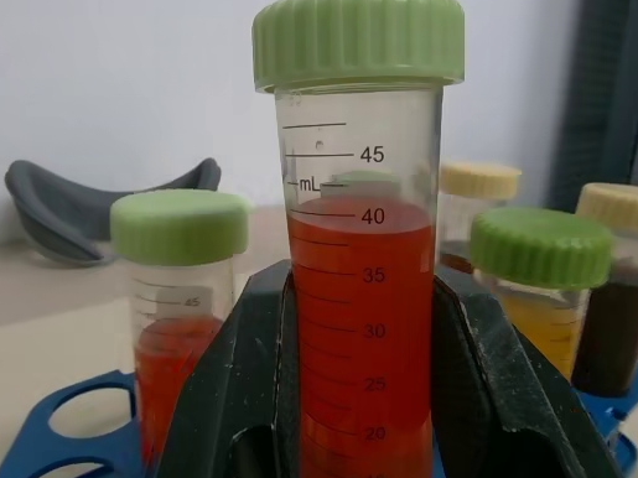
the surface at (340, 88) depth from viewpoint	7.0 cm
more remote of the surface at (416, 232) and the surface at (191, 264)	the surface at (191, 264)
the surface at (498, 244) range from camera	12.4 cm
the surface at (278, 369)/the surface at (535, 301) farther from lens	the surface at (535, 301)
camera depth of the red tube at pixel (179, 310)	12.6 cm
